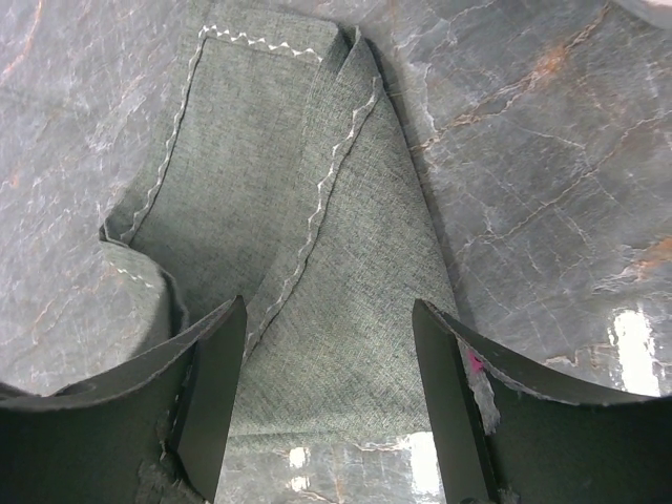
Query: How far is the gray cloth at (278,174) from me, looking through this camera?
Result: 27.9 centimeters
